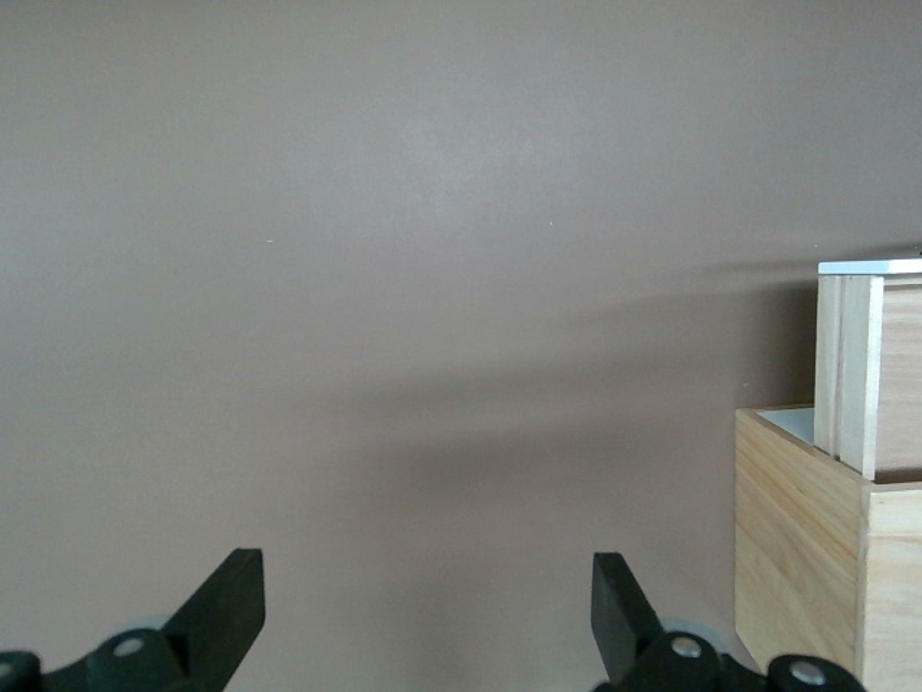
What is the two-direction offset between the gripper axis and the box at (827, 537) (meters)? 0.282 m right / 0.098 m down.
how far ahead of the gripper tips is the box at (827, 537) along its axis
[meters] 0.245 m.
